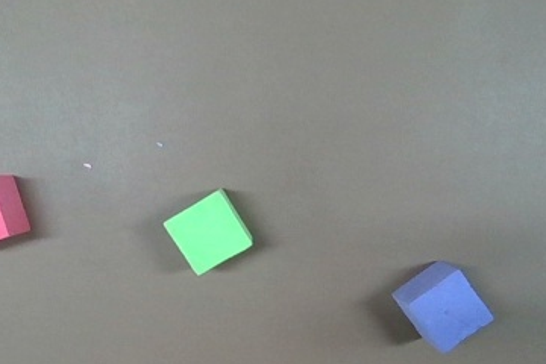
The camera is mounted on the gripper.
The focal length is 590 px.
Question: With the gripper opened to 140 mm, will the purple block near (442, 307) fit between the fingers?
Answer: Yes

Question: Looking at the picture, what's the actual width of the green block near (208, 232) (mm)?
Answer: 65 mm

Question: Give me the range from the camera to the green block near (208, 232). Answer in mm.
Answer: 544 mm

